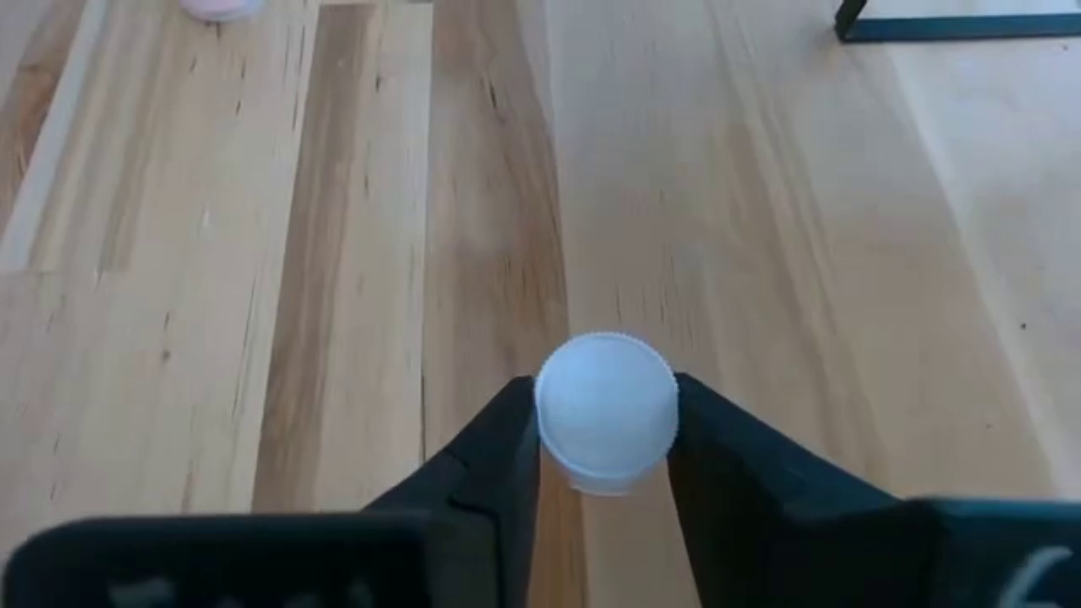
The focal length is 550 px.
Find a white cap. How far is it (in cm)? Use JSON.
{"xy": [605, 390], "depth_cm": 9.6}
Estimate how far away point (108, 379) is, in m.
0.156
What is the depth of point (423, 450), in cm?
15.1
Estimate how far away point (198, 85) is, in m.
0.197
